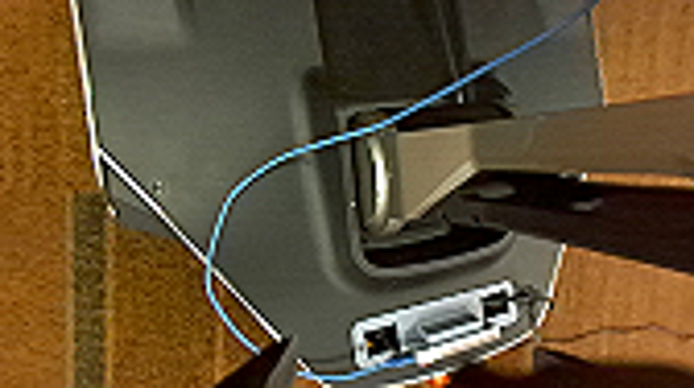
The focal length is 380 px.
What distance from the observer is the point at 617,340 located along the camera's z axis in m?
1.07

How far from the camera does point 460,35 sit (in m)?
0.48

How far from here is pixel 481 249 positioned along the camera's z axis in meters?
0.44

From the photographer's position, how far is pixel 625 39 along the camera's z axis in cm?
96.4

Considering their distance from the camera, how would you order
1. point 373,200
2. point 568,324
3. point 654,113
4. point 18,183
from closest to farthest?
point 654,113 < point 373,200 < point 18,183 < point 568,324

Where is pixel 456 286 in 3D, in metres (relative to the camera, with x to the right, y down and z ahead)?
(0.134, 0.114, 0.459)

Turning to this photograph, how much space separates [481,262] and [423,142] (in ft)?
0.81

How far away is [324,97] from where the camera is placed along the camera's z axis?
15.90 inches

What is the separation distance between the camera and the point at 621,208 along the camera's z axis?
0.21 meters

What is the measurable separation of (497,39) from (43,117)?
2.199 feet

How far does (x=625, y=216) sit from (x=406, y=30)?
35.9 cm

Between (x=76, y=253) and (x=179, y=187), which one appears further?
(x=76, y=253)

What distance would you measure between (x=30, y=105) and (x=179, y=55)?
0.37 meters

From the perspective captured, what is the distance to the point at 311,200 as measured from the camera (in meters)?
0.39

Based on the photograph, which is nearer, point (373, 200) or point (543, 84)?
point (373, 200)

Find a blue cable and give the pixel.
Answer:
(216,233)

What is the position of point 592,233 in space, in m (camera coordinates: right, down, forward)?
(0.131, 0.021, 0.199)

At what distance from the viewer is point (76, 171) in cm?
59.3
